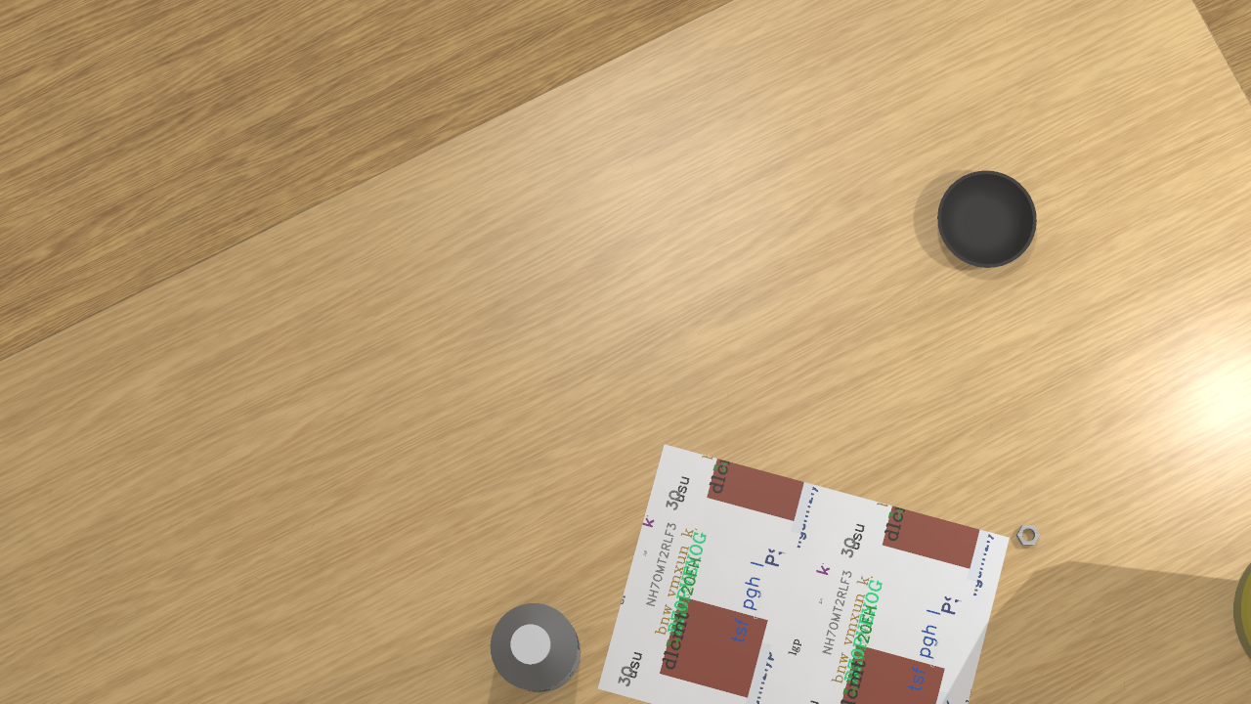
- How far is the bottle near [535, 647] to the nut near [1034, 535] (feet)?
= 1.5
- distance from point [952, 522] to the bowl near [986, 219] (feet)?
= 0.8
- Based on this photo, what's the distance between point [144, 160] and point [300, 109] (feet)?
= 0.6
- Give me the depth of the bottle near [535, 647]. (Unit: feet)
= 6.1
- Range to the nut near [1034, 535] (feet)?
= 6.7
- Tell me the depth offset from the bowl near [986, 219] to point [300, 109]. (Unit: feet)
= 2.6
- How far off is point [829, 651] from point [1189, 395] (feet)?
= 1.2
